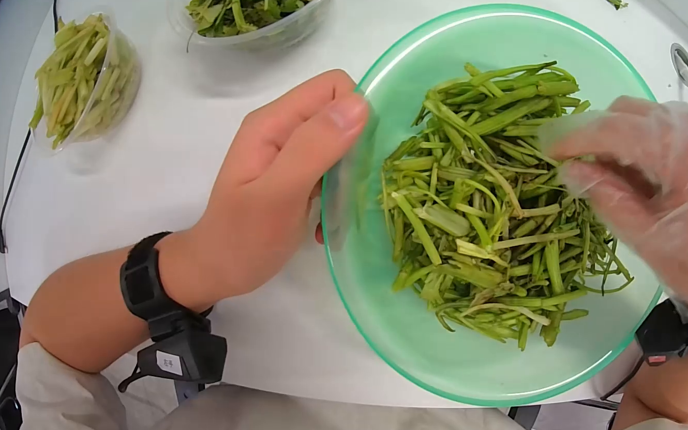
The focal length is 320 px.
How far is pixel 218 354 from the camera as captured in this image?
17.4 cm

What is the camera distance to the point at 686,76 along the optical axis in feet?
0.556

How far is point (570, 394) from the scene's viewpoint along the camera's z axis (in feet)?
0.757

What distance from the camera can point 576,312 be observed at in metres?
0.176

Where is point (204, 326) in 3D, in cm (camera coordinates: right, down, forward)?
(-9.5, 6.8, 18.7)

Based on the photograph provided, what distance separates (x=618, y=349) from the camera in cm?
14.5

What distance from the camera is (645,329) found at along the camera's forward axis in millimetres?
113

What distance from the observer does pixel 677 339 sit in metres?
0.095

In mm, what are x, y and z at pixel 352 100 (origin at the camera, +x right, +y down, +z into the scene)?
(2, -47, 125)

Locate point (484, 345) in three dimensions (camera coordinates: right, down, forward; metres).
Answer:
(0.090, 0.084, 0.180)

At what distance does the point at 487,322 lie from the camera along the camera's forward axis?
18.7 centimetres

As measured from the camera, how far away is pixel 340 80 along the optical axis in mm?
144
